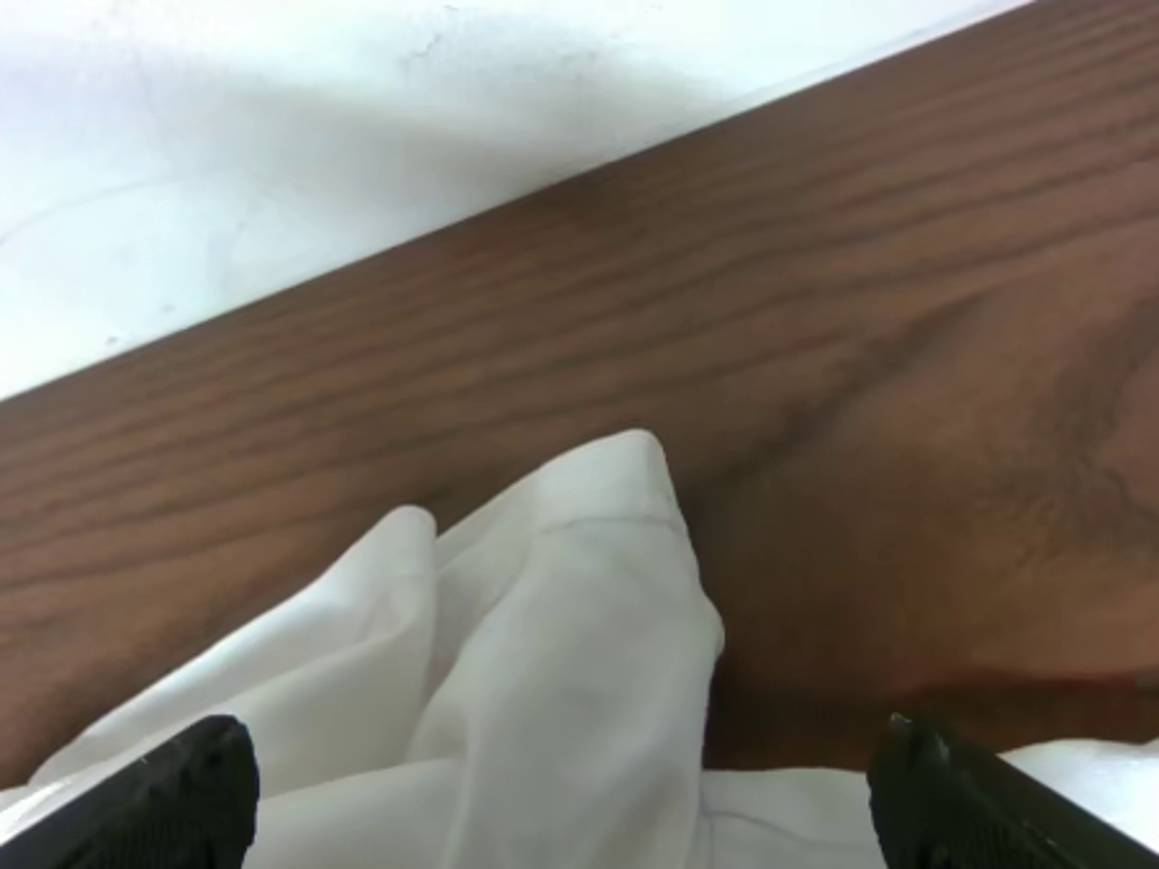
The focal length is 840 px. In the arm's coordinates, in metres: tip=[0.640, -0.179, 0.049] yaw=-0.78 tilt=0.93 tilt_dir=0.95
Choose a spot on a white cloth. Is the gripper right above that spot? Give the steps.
White cloth: at (391, 664)
Going straight down, the gripper lands at: (602, 784)
Offset right in the picture: about -0.038 m
Offset up in the picture: about 0.020 m
Picture right, in the arm's axes = (cos(yaw), sin(yaw)) = (cos(-0.78), sin(-0.78)) = (0.711, -0.703)
Picture up, in the arm's axes = (-sin(yaw), cos(yaw)) = (0.703, 0.711)
Move = offset right * picture right + offset up * picture up = -0.038 * (0.711, -0.703) + 0.020 * (0.703, 0.711) = (-0.013, 0.041) m
Target = tip + move = (0.640, -0.179) + (-0.013, 0.041) = (0.627, -0.138) m
Distance to move = sqrt((-0.013)^2 + 0.041^2) = 0.043 m
Lined up (within 0.02 m)? 0.043 >= 0.02, so no
